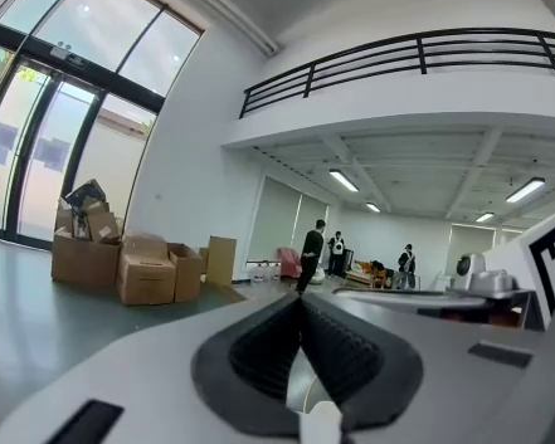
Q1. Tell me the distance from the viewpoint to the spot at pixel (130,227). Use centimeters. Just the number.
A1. 240.8

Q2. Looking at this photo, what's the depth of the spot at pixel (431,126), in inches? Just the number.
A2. 60.6

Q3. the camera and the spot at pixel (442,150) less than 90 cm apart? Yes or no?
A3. No

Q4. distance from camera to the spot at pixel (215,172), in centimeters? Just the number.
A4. 323.2

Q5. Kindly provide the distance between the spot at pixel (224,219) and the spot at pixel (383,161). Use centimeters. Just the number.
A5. 296.4

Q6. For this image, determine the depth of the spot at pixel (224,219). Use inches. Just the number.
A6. 138.9

